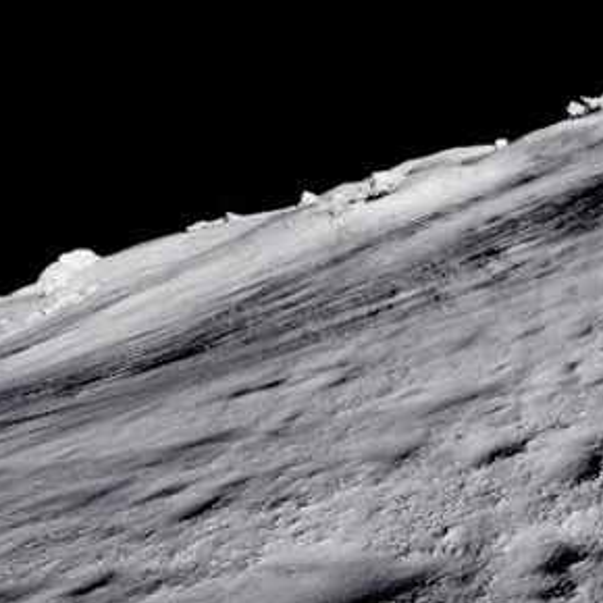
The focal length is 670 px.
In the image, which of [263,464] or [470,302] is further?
[470,302]

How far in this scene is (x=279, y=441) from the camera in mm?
9314

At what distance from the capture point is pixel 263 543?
6.43 m

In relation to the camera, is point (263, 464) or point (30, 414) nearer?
point (263, 464)

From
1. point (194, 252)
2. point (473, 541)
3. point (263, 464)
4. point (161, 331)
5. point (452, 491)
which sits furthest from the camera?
point (194, 252)

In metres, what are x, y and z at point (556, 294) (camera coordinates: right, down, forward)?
(4.88, -0.13, 12.07)

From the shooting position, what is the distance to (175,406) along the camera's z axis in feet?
43.1

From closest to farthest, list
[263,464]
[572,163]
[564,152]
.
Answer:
[263,464] < [572,163] < [564,152]

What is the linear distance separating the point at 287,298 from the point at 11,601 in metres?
20.9

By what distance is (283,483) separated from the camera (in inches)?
301

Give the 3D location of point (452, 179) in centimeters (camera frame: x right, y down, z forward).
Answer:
(1101, -883, 4645)

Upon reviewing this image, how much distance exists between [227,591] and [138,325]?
30914 millimetres

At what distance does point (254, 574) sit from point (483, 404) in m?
3.59

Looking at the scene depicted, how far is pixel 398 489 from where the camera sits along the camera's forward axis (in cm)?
665

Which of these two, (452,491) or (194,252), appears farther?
(194,252)

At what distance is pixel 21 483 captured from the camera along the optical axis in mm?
11049

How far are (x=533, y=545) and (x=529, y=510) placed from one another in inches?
20.1

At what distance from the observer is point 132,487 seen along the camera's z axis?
9.18 m

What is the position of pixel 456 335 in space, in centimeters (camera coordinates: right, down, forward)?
(279, 60, 1160)

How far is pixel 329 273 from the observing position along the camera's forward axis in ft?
99.1

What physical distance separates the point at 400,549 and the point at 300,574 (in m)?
0.83

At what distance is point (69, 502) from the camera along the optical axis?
9299 mm

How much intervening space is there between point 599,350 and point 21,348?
1540 inches
